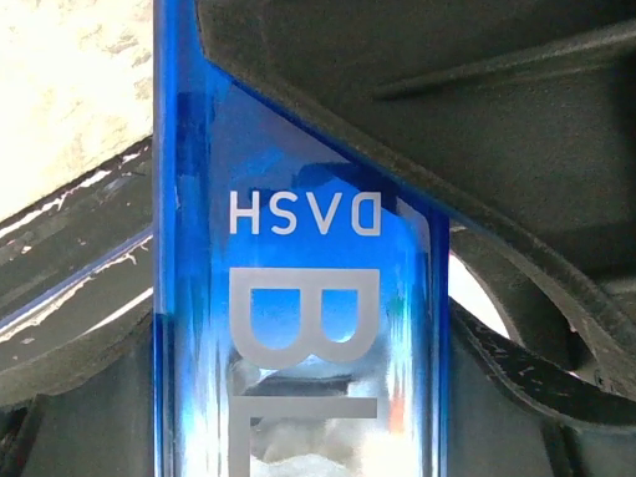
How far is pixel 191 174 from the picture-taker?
0.10m

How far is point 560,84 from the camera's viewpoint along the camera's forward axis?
3.50 inches

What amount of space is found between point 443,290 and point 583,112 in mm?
41

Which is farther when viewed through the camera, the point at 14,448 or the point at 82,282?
the point at 82,282

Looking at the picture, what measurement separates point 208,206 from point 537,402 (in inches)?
2.54

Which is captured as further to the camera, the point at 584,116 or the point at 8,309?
the point at 8,309

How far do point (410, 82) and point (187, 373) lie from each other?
6.7 centimetres

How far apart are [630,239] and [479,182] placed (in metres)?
0.03

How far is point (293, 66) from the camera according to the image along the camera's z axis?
90 mm

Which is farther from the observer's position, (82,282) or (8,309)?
(82,282)

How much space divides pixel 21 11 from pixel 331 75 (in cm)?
14.9

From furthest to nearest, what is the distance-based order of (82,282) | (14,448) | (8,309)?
(82,282)
(8,309)
(14,448)

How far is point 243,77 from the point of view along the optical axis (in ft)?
0.30

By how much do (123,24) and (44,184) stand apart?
0.08 metres

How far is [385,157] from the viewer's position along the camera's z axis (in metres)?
0.09

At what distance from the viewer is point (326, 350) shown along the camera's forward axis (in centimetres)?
10.1

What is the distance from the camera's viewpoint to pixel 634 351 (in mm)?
90

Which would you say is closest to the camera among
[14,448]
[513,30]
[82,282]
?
[14,448]

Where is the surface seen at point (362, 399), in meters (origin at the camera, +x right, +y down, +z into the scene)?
(0.009, 0.030, 0.102)

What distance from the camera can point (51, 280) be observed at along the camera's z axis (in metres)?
0.29

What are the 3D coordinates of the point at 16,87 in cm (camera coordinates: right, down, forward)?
(-11.3, -5.7, 20.4)

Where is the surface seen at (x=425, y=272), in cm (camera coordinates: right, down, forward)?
(2.1, 0.7, 10.4)

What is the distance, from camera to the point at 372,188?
0.10m
